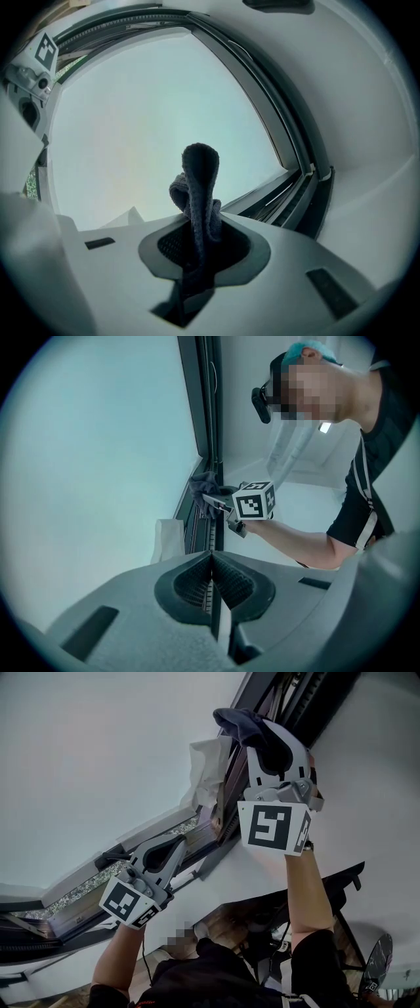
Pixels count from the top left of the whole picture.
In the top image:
[INFO] distant one of the spot at x=227, y=209, the spot at x=252, y=114: spot at x=252, y=114
[INFO] the spot at x=269, y=183 distance from the spot at x=227, y=209 (centimetres): 12.1
[INFO] straight-line distance the spot at x=217, y=140 to the spot at x=203, y=160 (centimetres): 15.2
[INFO] the spot at x=251, y=193 depth estimate (centimetres): 21.1
[INFO] estimated 3D distance, the spot at x=251, y=193 to the spot at x=252, y=114 (centimetres): 21.7
[INFO] shallower of the spot at x=269, y=183 and the spot at x=203, y=160: spot at x=203, y=160
